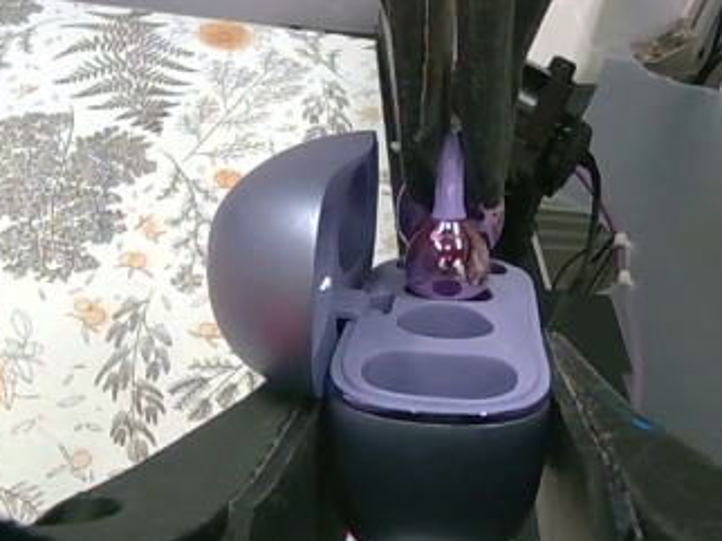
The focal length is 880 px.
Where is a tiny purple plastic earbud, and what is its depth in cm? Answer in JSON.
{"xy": [447, 263], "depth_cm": 12.8}
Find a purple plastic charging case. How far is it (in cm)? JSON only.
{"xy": [431, 389], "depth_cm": 10.7}
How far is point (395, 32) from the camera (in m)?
0.123
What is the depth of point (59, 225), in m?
0.521
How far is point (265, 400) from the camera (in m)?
0.107
